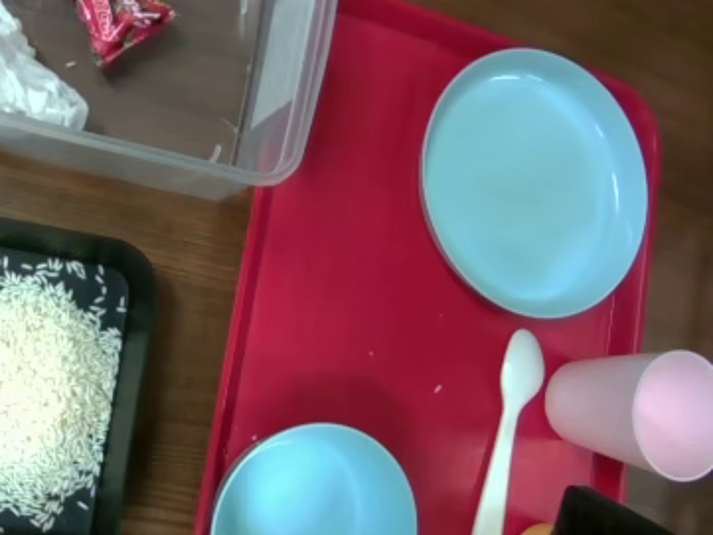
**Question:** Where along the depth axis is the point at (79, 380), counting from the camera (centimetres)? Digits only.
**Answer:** 33.4

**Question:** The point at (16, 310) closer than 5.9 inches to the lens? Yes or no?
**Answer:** No.

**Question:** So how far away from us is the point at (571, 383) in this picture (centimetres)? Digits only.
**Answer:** 44.7

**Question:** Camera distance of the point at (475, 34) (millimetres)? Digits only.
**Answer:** 463

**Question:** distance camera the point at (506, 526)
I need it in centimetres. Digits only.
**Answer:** 44.5

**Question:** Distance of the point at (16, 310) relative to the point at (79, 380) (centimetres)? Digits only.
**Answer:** 5.1

